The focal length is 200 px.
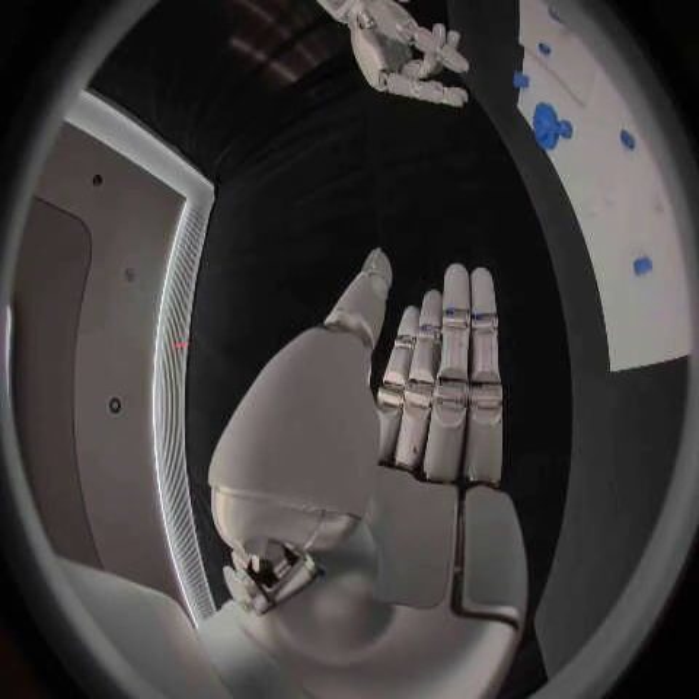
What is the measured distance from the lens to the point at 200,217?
3.779ft

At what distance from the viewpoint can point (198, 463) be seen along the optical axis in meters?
0.776

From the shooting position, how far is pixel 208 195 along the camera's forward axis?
119.3 centimetres

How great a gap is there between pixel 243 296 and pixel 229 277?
8.05 inches

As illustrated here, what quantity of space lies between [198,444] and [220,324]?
1.698ft

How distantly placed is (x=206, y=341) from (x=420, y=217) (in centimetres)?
109.2

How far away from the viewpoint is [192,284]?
3.459 feet

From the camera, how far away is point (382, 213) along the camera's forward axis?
59.9 centimetres

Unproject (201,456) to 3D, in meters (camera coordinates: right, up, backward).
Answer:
(-0.761, -0.427, -0.774)

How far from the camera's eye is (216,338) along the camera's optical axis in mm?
858

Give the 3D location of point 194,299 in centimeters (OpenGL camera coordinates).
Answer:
(-104.6, 27.3, -104.8)

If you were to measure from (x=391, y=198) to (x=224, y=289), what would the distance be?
873 millimetres

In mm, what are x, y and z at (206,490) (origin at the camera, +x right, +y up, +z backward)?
(-729, -555, -732)

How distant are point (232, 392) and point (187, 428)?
19.41 inches

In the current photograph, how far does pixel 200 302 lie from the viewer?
100.0 cm

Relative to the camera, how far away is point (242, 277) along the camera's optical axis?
0.856m

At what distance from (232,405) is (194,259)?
100.4 centimetres

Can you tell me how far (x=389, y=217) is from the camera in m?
0.584
